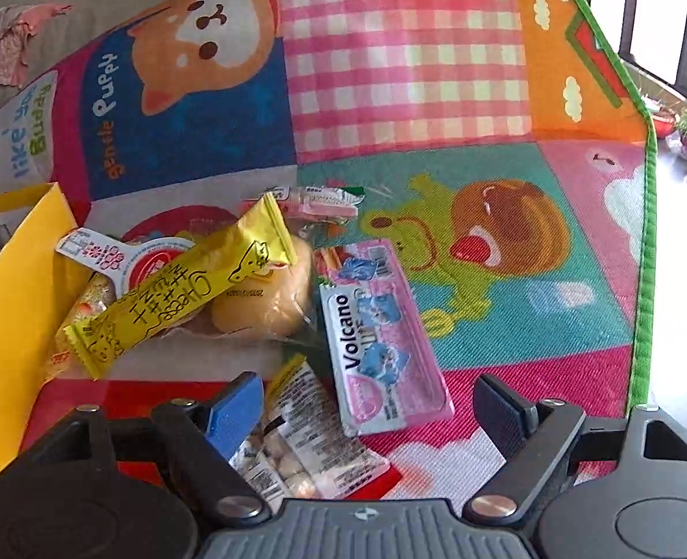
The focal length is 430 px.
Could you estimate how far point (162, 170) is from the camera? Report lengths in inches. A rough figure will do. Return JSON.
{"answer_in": 13}
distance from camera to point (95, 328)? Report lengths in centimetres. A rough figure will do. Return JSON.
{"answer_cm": 21}
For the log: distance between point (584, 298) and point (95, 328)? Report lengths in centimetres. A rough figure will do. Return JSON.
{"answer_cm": 28}
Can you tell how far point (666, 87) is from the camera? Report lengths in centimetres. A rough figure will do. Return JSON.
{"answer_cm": 172}
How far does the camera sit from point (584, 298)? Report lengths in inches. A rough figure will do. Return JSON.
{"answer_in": 9}
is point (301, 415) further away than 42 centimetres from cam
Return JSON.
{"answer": false}
